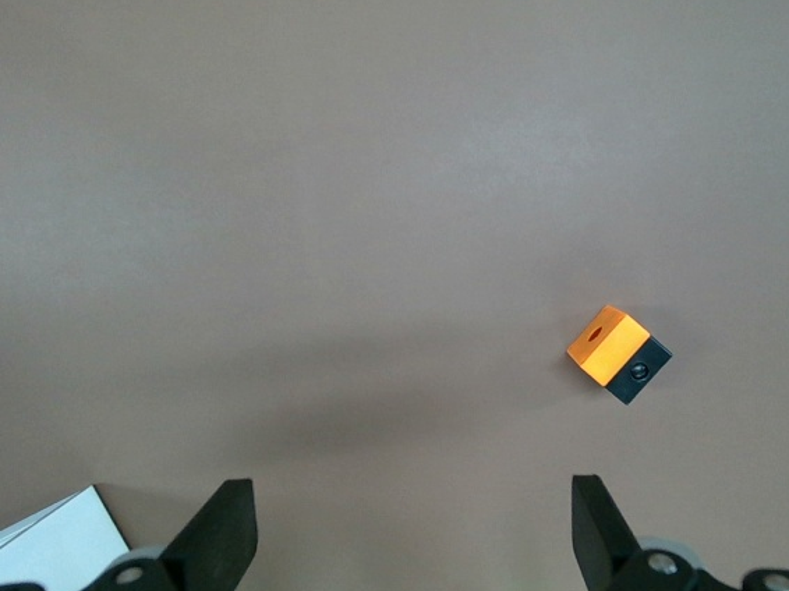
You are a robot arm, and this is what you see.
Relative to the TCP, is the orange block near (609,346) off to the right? Yes.
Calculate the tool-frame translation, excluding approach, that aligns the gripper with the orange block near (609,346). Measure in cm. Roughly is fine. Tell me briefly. Shift 18 cm to the right and 4 cm down.
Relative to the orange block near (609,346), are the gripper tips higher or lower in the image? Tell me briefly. The gripper tips are lower in the image.
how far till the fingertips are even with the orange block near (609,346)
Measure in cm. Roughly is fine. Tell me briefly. 37 cm ahead.
